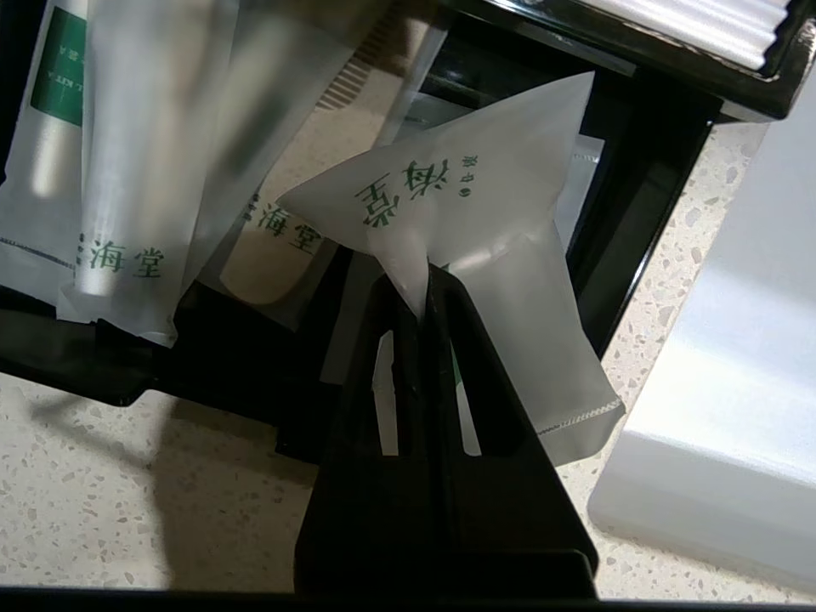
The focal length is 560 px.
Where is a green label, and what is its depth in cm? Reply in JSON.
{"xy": [58, 82], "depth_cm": 15.6}
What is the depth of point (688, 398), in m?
0.234
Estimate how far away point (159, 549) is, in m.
0.226
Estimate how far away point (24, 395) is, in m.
0.209
